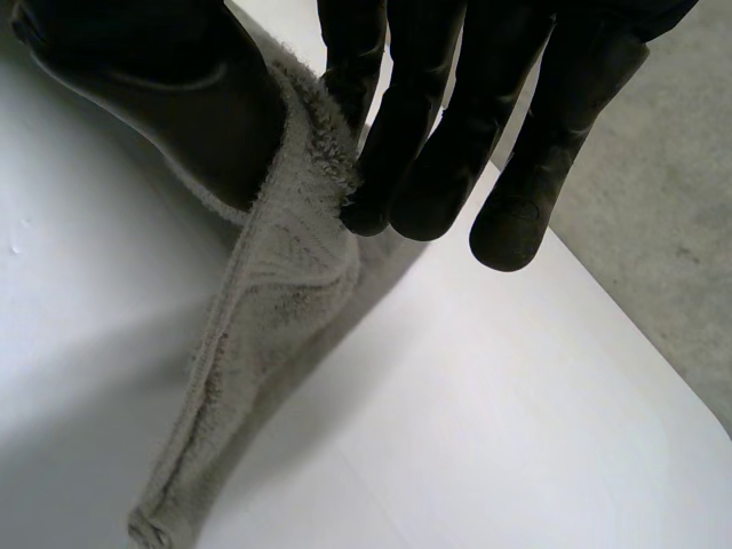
1. Any idea how far the spot at 639,81 is from the spot at 647,379 (inches)? Roughly is fine.
14
2. Estimate depth: the spot at 639,81. Give it in inches. Roughly is fine.
22
3. what is distance of the spot at 710,227 to the camera
Give it in inches. Roughly is fine.
22
4. What's the z-distance of the spot at 586,380 from the camera (inches)? Roughly is fine.
18
